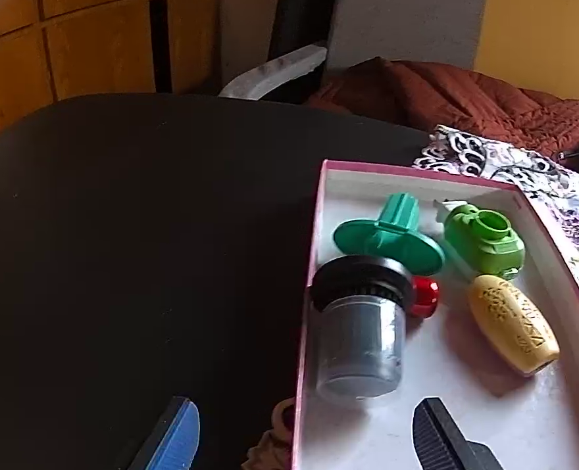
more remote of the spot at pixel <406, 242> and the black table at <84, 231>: black table at <84, 231>
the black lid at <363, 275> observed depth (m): 0.203
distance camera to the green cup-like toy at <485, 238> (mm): 258
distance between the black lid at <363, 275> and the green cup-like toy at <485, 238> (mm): 114
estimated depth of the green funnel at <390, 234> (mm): 263
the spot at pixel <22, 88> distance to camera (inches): 27.8
